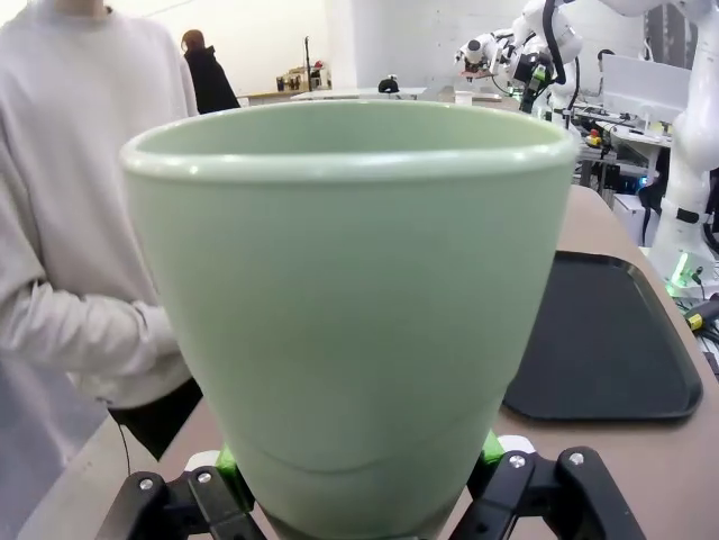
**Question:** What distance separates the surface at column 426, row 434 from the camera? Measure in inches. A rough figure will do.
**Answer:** 3

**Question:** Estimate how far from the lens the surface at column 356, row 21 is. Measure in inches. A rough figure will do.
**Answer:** 135

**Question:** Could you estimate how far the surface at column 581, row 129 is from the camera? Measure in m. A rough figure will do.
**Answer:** 2.09

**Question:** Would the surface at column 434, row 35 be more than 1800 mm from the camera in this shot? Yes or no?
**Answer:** yes

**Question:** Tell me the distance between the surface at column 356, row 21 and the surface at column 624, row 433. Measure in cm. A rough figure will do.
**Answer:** 406

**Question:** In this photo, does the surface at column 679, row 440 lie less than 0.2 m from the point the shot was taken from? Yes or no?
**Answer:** no

